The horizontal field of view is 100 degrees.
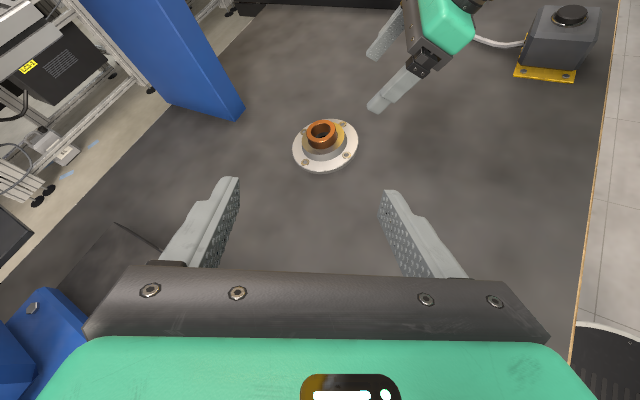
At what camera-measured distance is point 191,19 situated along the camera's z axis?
0.393 m

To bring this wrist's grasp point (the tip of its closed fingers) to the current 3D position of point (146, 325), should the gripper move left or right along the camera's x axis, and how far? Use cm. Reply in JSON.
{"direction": "left", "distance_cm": 3.2}

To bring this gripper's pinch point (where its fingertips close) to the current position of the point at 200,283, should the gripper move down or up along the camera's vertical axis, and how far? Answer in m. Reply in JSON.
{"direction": "down", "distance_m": 0.023}

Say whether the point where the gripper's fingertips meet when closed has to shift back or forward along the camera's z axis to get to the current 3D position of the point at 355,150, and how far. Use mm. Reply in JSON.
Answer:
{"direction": "forward", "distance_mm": 260}

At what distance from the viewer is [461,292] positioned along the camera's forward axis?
0.079 meters

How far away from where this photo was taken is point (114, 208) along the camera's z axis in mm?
485

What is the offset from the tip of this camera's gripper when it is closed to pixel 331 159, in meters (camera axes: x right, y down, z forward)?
(0.023, -0.062, 0.260)

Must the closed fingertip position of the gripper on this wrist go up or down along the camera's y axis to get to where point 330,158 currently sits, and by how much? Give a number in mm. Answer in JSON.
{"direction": "up", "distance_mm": 63}

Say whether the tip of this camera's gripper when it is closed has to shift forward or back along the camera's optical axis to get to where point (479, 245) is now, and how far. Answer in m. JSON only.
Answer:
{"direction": "forward", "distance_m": 0.161}

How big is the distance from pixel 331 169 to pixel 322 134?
0.261 feet

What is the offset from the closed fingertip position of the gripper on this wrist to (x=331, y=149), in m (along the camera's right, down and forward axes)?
(0.023, -0.076, 0.253)

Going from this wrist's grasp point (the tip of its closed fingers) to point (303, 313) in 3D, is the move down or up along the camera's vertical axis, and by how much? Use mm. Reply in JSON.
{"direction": "down", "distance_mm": 29}

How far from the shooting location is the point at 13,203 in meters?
2.001

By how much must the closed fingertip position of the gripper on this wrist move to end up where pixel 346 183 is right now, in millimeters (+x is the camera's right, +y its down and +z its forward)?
(45, -23, 243)

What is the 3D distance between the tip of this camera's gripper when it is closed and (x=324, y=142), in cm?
26.1

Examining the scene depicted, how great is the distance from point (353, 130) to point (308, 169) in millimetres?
101

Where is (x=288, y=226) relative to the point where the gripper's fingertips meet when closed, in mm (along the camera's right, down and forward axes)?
(-41, 40, 228)

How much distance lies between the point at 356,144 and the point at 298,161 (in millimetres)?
96

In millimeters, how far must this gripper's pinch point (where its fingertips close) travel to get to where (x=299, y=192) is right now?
255

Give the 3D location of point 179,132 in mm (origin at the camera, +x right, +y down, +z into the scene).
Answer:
(-286, -137, 552)
